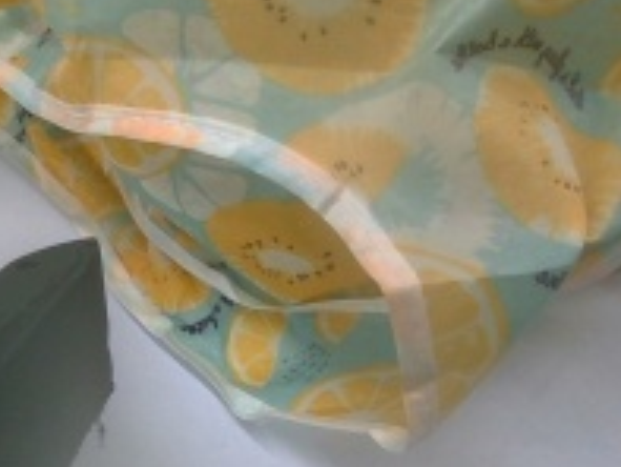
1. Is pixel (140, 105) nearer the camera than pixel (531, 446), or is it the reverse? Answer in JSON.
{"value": "pixel (140, 105)"}
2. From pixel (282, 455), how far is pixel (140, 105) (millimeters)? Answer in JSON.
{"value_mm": 117}
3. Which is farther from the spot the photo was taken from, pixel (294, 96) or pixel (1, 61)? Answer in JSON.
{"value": "pixel (1, 61)"}
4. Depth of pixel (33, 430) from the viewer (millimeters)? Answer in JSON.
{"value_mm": 75}
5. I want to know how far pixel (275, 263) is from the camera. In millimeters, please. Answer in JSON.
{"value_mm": 175}
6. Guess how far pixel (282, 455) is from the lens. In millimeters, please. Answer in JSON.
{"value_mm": 215}
